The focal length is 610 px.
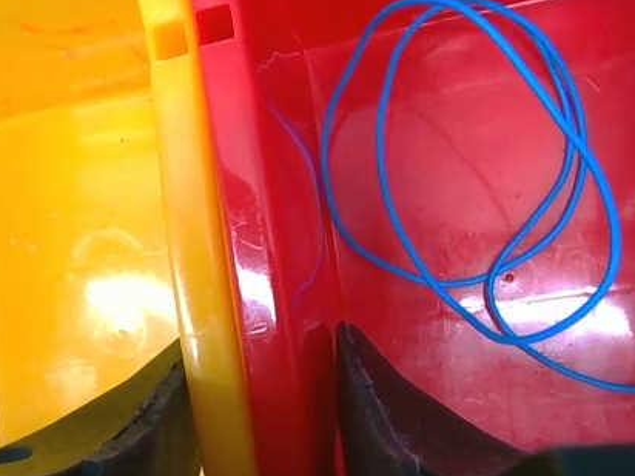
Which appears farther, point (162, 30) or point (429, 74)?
point (429, 74)

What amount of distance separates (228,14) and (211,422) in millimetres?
76

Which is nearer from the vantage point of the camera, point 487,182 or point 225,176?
point 225,176

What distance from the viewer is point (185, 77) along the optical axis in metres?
0.114

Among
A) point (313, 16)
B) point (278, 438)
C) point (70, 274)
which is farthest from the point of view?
point (70, 274)

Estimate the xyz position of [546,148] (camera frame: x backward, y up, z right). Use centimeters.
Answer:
(-18.1, 2.6, 6.7)

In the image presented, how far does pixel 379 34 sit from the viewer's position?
18.8cm

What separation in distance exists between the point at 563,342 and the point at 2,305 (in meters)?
0.177

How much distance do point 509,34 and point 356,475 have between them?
0.137 m

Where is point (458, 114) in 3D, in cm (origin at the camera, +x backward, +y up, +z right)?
(-18.5, 3.7, 4.2)

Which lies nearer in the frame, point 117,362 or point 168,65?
point 168,65

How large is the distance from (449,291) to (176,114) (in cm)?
10.1

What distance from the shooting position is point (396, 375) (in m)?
0.108

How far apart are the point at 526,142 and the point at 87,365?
0.153 meters

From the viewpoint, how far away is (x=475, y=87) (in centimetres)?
18.5

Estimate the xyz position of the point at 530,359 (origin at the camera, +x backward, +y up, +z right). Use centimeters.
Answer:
(-17.5, -3.5, 6.1)

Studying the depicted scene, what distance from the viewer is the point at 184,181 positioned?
11.2 centimetres

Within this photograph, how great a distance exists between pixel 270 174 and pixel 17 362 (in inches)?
5.24

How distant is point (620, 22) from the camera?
0.593ft

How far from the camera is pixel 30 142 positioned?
0.201 metres

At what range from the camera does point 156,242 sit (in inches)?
7.62

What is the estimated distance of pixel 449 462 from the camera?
68 millimetres

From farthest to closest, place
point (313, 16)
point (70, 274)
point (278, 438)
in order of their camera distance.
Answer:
1. point (70, 274)
2. point (313, 16)
3. point (278, 438)
